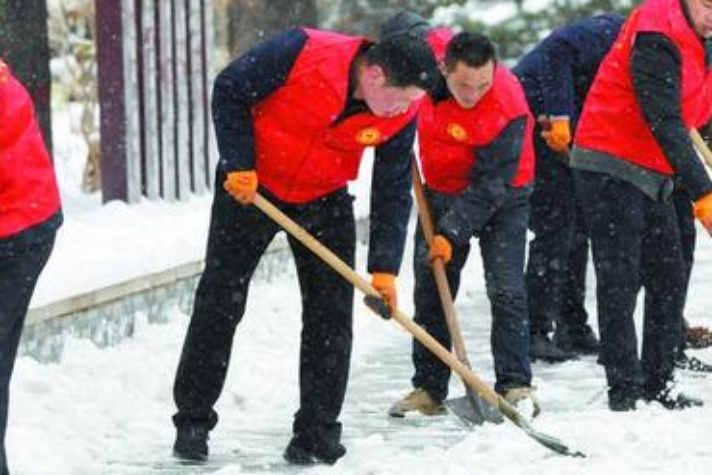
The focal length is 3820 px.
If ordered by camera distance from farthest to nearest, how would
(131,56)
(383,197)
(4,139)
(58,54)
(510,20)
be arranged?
(510,20) → (58,54) → (131,56) → (383,197) → (4,139)

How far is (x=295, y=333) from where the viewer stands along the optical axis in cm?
1854

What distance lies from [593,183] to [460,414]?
44.1 inches

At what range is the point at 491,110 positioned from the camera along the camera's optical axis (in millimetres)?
14561

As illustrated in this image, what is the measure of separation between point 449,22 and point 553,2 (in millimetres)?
1505

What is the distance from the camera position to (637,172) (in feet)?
45.2

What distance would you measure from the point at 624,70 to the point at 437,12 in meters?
29.5

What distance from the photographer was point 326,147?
12.6m

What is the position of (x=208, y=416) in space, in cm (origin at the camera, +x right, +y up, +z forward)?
(-51, -62, 1328)

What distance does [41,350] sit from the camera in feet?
48.7

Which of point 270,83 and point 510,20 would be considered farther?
point 510,20

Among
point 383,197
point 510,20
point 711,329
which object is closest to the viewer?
point 383,197

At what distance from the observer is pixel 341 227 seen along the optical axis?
43.3 feet

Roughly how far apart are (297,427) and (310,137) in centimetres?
114

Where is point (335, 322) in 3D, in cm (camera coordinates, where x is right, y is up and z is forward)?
(-7, -29, 1321)

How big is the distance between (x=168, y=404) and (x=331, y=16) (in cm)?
3713

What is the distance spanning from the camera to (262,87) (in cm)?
1251

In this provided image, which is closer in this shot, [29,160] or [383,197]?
[29,160]

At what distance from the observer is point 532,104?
1734 cm

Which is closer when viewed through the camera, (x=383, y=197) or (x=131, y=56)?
(x=383, y=197)

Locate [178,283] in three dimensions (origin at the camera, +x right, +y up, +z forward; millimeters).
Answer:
(-835, -217, 17942)

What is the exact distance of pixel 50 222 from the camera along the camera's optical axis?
11.0m

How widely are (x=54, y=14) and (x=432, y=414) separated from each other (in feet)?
61.2
